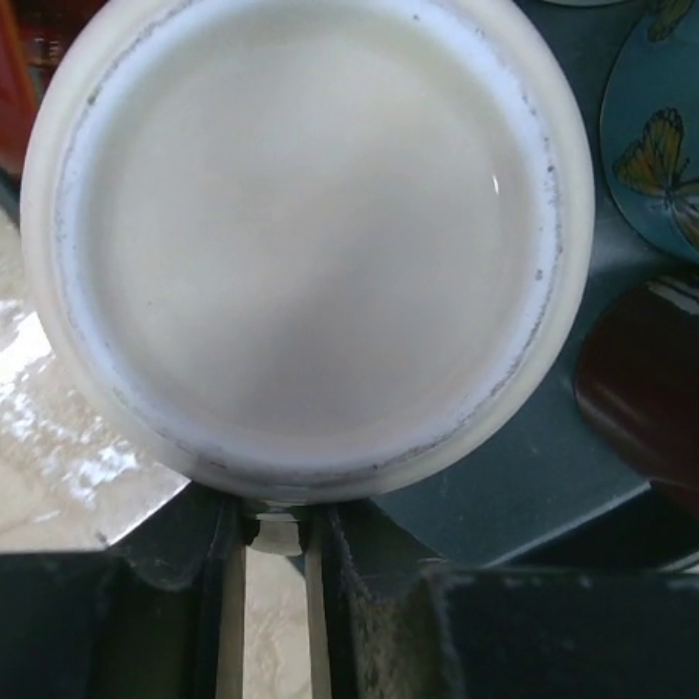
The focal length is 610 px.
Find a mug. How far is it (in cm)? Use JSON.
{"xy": [308, 217], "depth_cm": 7.9}
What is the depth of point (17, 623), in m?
0.032
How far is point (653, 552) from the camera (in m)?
0.197
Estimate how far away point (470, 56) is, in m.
0.073
